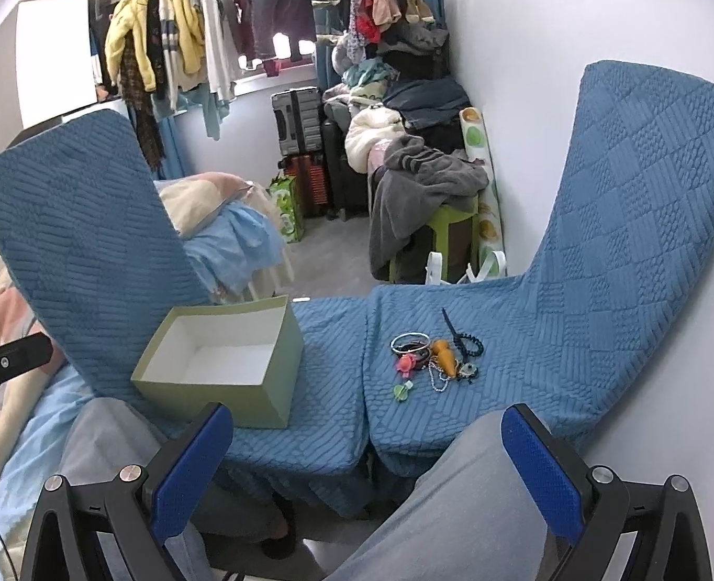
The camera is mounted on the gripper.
[request] How far would I have to move to get from the empty green box at pixel x=221, y=361 to the white wall at pixel x=549, y=93 in a straight line? Answer in centimetres.
[reply] 93.7 centimeters
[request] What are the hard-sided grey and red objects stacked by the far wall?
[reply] Suitcases
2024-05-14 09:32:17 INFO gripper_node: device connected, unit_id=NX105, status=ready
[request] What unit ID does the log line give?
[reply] NX105
[request] What's the depth to the empty green box at pixel x=221, y=361? Answer in centimetres.
[reply] 54.9 centimeters
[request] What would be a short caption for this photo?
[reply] Open box and trinkets in a cluttered room
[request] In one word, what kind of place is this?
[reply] Bedroom
[request] Find the real distance, not the image one, between pixel x=185, y=394 and the green stool at pixel x=446, y=223. Answer in centimetres.
[reply] 83.2 centimeters
[request] Need to know the nearer one: the white wall at pixel x=549, y=93 or the green stool at pixel x=446, y=223.
[reply] the white wall
